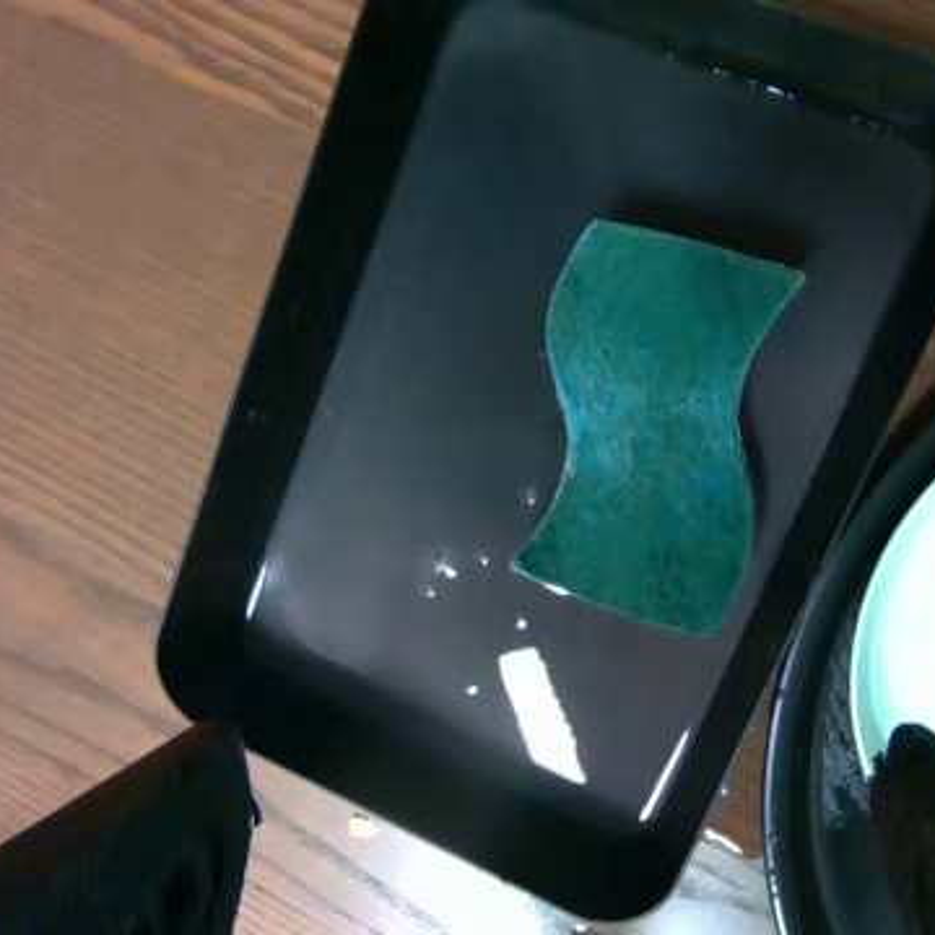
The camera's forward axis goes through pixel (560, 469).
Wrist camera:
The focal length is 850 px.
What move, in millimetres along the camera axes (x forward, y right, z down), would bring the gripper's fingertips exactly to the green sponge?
158, 32, -46
